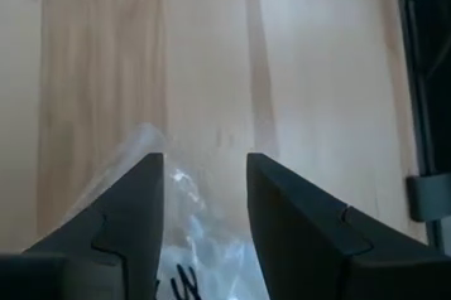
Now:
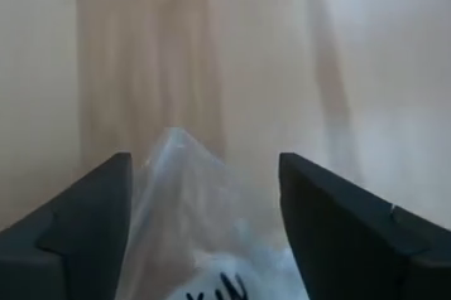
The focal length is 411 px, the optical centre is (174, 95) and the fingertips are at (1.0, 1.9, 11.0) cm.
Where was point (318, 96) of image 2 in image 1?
[251, 101]
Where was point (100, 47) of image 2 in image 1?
[61, 46]
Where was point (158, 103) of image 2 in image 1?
[112, 101]
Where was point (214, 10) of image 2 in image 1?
[167, 19]
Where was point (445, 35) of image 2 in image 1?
[355, 58]
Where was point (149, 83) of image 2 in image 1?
[105, 82]
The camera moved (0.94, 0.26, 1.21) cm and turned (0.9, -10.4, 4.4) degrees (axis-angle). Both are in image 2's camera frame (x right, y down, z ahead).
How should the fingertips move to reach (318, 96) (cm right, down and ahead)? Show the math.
In image 1: (251, 101)
Lens distortion: small, but the shift is too small to rely on once the turn is undone
Depth ≈ 15.4 cm
Right of the camera = (x - centre x) · depth / focal length = (318 - 174) · 15.4 / 411 = 5.4 cm
Down from the camera = (y - centre y) · depth / focal length = (96 - 95) · 15.4 / 411 = 0.0 cm
From the fingertips = (right, down, depth) - fingertips = (5.4, 0.0, 15.4) - (1.0, 1.9, 11.0) = (4.4, -1.9, 4.4) cm
Between the fingers? no
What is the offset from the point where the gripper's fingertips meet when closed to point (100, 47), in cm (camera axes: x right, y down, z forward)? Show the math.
In image 1: (61, 46)
Lens distortion: small
Corrected for the turn = (61, 46) rotated by (-0.9, 10.4, -4.4) degrees = (135, 60)
Shift in x = 135 - 100 = 35 px
Pixels from centre = 135 - 174 = -39 px
Depth = (focal length · move right - pixels from centre · move ahead) / shift = (411 · 0.94 - (-39) · 1.21) / 35 = (386.34 - (-47.19)) / 35 = 433.53 / 35 = 12.4 cm
Right of the camera = (x - centre x) · depth / focal length = (100 - 174) · 12.4 / 411 = -2.2 cm
Down from the camera = (y - centre y) · depth / focal length = (47 - 95) · 12.4 / 411 = -1.4 cm
From the fingertips = (right, down, depth) - fingertips = (-2.2, -1.4, 12.4) - (1.0, 1.9, 11.0) = (-3.2, -3.3, 1.4) cm
Between the fingers? no
